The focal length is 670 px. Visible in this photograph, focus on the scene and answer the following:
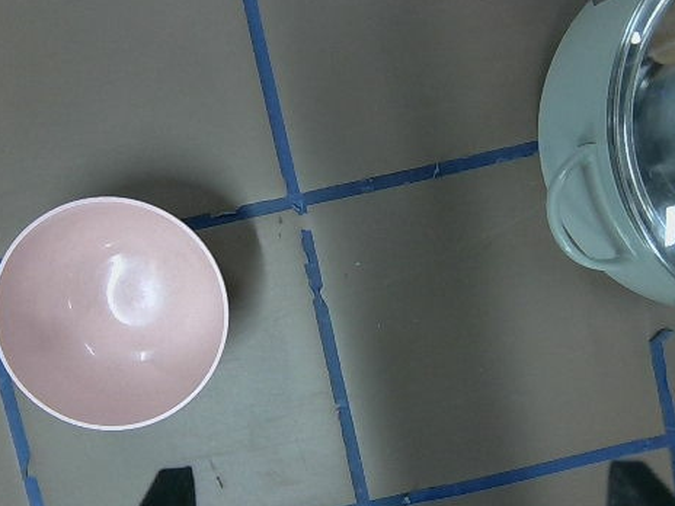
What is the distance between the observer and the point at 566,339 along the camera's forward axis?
1.642 feet

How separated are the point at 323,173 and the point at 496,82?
14.1 cm

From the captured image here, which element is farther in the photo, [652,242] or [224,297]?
[224,297]

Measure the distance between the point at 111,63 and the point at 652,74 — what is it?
0.37 meters

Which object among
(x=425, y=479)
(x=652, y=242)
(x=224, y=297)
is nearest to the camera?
(x=652, y=242)

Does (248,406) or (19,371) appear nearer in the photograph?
(19,371)

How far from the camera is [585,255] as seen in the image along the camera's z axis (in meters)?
0.40

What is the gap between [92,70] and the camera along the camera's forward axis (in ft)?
1.56

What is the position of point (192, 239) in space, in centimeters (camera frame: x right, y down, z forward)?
(-9.5, -0.9, 44.3)

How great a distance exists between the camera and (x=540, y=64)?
18.85 inches

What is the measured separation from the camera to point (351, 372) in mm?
502

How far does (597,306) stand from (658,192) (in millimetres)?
96

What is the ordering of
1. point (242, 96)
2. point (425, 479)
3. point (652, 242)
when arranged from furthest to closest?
point (425, 479) → point (242, 96) → point (652, 242)

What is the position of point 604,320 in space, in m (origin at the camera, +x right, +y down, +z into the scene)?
(0.199, 0.050, 0.499)

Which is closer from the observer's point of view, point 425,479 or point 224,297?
point 224,297

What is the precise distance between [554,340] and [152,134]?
1.087 feet

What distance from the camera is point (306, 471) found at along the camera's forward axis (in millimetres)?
509

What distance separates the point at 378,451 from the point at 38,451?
25.3cm

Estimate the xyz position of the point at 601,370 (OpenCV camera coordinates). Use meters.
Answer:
(0.198, 0.088, 0.503)

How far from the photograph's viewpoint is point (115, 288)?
19.01 inches

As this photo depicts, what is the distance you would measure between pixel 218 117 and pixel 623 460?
15.61 inches

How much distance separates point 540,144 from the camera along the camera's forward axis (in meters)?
0.47

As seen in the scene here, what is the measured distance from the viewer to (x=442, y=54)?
0.48 metres
